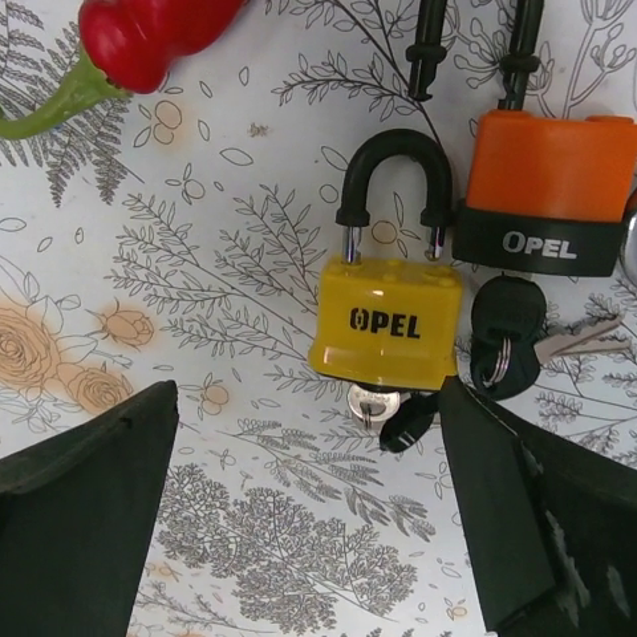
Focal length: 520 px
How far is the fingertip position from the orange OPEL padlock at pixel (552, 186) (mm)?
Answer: From the end effector fingertips to the orange OPEL padlock at pixel (552, 186) it is 87 mm.
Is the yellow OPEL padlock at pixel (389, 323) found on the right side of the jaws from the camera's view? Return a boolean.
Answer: true
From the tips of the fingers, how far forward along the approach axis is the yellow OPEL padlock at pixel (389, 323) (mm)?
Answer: The yellow OPEL padlock at pixel (389, 323) lies ahead of the gripper tips, along the gripper axis, by 22 mm.
